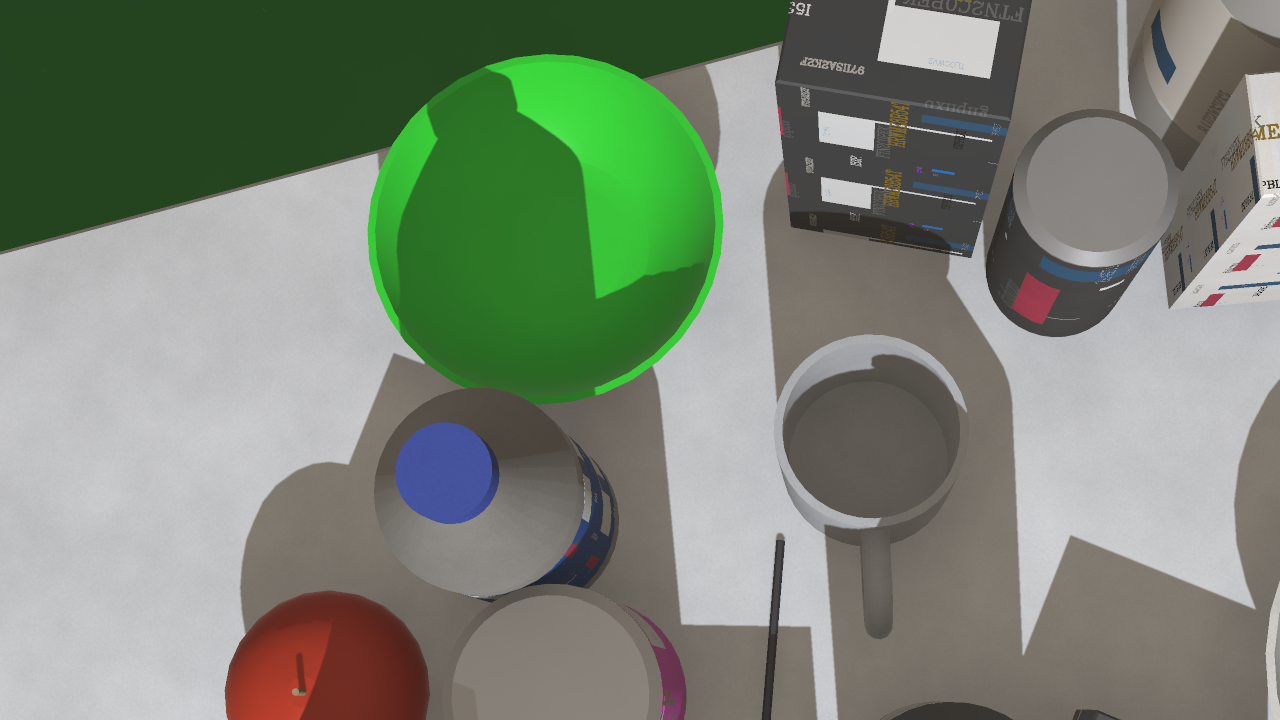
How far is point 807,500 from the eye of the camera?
679 millimetres

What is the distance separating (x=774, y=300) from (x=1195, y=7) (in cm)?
20.6

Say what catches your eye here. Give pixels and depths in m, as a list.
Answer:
- bottle [493,497]: 0.614 m
- can [1079,220]: 0.639 m

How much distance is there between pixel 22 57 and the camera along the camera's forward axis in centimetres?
171.2

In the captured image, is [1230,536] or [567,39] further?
[567,39]

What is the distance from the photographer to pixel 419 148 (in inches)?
30.42

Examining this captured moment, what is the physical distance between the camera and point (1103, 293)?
0.687m

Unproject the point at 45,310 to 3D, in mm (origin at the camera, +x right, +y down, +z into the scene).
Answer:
(-243, -20, 811)

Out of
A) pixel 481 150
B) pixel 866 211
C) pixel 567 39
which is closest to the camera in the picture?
pixel 866 211

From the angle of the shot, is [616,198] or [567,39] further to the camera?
[567,39]

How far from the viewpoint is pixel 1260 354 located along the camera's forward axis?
2.489 ft

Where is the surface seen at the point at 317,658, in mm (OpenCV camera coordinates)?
(-115, 106, 707)

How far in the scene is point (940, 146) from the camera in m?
0.633

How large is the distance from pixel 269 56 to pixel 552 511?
1.127 m

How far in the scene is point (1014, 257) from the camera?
0.686 metres

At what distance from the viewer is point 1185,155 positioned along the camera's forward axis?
75.6 centimetres

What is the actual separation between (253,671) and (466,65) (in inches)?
40.28

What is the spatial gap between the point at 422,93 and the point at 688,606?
98.1 cm
